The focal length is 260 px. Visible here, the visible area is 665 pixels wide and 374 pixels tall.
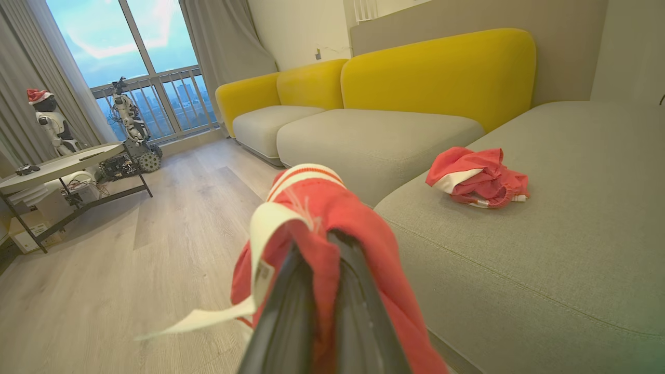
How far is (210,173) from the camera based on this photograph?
88.98 inches

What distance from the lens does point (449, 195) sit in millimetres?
577

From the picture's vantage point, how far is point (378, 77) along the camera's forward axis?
62.12 inches

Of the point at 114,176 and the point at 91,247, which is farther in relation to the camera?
the point at 114,176

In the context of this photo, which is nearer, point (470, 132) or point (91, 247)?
point (470, 132)

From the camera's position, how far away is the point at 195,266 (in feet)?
3.707

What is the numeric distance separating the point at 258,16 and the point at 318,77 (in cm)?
201.1

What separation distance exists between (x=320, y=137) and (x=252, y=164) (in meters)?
1.135

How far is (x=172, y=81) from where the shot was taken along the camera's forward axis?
334.6 cm

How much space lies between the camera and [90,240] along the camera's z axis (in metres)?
1.548

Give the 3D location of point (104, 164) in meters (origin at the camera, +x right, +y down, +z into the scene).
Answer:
(-2.446, -0.157, 2.689)

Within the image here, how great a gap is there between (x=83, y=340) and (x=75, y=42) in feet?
11.510

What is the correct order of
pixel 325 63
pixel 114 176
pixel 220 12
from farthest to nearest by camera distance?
1. pixel 220 12
2. pixel 114 176
3. pixel 325 63

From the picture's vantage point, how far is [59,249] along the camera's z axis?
1512 millimetres

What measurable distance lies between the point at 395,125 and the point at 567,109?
2.138ft

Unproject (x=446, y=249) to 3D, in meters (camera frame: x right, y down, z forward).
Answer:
(0.222, 0.135, 0.479)

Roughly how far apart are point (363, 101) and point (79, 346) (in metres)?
1.851

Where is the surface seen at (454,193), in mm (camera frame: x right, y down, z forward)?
(246, 29, 498)

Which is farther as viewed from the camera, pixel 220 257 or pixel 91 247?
pixel 91 247

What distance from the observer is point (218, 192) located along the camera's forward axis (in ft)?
6.006

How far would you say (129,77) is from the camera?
3.106m

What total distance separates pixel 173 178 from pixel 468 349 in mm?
2551

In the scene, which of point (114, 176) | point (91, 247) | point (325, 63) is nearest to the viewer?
point (91, 247)
